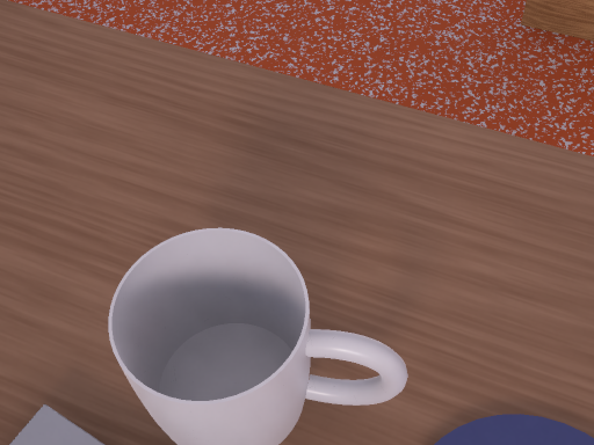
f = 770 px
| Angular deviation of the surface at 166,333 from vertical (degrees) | 5 |
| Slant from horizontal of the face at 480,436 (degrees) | 0 |
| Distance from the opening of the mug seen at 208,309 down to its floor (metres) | 0.066 |
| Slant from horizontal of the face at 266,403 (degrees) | 89 |
